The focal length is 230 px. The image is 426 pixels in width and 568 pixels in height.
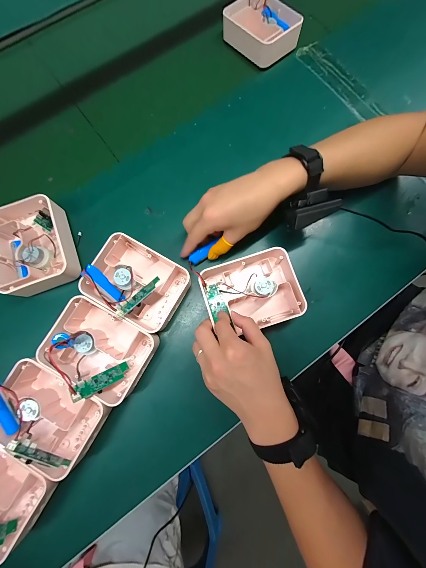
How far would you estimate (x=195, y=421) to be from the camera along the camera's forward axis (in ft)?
1.069

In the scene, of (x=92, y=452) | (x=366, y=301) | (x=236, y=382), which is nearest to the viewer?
(x=236, y=382)

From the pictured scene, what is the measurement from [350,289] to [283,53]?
0.453 m

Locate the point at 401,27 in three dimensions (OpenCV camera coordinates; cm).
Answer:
(41.9, -57.0, 51.6)

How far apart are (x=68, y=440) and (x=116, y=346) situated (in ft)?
0.433

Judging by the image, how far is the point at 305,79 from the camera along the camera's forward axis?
42.4cm

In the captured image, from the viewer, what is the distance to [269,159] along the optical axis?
15.65 inches

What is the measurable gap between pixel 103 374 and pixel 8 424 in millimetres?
121

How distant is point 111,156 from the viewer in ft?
1.355

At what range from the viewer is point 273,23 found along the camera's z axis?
42.0cm

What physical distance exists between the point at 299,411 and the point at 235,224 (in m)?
0.238

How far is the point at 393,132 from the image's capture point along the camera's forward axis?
0.977 ft

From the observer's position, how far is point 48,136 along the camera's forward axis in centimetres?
43.4

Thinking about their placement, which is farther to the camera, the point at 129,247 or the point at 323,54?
the point at 323,54

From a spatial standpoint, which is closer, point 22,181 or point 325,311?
point 325,311

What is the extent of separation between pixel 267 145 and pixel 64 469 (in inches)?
21.81

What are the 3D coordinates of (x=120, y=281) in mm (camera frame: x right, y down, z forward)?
(-126, -3, 318)

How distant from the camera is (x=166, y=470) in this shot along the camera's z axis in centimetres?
31.0

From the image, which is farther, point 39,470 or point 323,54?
point 323,54

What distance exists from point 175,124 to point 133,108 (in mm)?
92

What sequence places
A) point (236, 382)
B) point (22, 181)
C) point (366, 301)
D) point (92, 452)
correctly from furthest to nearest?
point (22, 181) → point (366, 301) → point (92, 452) → point (236, 382)

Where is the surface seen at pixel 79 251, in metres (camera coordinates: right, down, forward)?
(-0.209, -0.051, 0.363)

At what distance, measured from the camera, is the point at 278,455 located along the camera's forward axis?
244mm
